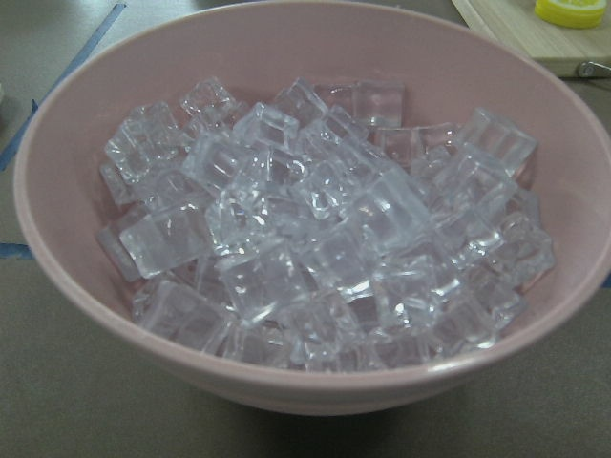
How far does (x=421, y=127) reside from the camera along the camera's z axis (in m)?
0.223

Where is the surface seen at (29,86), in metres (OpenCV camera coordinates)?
(-0.218, -0.114, 0.348)

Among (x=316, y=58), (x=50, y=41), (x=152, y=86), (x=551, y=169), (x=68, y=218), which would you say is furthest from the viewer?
(x=50, y=41)

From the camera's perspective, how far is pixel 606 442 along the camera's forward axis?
7.09 inches

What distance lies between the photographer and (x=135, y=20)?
0.430 meters

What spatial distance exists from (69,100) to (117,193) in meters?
0.039

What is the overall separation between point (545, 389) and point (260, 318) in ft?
0.448

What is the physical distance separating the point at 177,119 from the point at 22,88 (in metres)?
0.219

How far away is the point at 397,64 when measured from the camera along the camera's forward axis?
0.222 meters

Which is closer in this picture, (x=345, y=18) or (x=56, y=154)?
(x=56, y=154)

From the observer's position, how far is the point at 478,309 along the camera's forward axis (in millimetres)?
144

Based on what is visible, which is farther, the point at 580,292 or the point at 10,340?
the point at 10,340

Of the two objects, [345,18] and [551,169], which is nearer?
[551,169]

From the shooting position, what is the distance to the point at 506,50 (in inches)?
7.49

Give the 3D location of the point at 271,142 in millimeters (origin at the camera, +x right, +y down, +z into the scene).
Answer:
(-15, -39, 195)

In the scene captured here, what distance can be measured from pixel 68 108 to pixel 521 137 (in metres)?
0.180

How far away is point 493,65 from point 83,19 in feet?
1.318

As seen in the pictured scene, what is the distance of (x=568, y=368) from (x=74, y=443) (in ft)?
0.701

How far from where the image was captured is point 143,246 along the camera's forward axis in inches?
6.15

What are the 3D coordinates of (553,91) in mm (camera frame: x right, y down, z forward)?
(97, -55, 174)

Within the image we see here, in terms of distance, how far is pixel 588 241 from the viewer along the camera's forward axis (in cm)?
14.3

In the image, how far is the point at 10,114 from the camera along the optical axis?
12.66 inches

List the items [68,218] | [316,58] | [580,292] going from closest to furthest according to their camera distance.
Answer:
1. [580,292]
2. [68,218]
3. [316,58]
